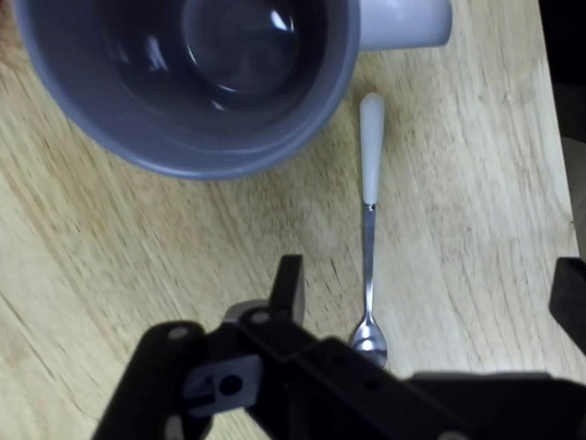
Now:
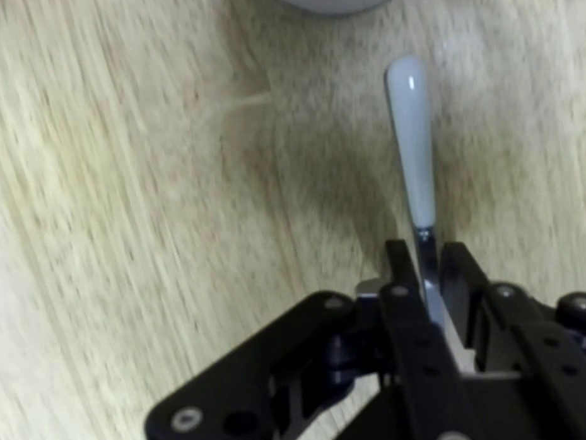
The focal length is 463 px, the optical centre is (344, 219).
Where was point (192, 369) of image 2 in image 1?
[178, 310]
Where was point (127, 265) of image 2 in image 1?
[122, 249]
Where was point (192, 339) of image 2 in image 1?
[174, 291]
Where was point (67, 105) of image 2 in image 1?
[62, 148]
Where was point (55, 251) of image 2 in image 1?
[70, 246]
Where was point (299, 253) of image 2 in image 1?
[238, 227]
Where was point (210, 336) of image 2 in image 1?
[186, 288]
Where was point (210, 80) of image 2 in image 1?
hidden
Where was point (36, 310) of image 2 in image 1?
[63, 286]
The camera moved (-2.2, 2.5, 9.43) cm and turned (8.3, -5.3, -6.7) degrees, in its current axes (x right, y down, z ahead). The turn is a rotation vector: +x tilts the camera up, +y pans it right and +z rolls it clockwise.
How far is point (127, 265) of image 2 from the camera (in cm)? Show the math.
Match in image 1: (122, 249)
Lens distortion: small
With the camera's turn undone = (122, 249) rotated by (-8.3, 5.3, 6.7) degrees = (164, 292)
Shift in x = 164 - 127 = 37 px
Pixels from centre = 164 - 344 = -180 px
Depth = (focal length · move right - pixels from centre · move ahead) / shift = (463 · (-2.2) - (-180) · 9.43) / 37 = (-1018.6 - (-1697.4)) / 37 = 678.8 / 37 = 18.3 cm
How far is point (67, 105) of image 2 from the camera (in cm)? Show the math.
Match in image 1: (62, 148)
Lens distortion: small
With the camera's turn undone = (62, 148) rotated by (-8.3, 5.3, 6.7) degrees = (127, 189)
Shift in y = 189 - 105 = 84 px
Pixels from centre = 189 - 219 = -30 px
Depth = (focal length · move down - pixels from centre · move ahead) / shift = (463 · 2.5 - (-30) · 9.43) / 84 = (1157.5 - (-282.9)) / 84 = 1440.4 / 84 = 17.1 cm
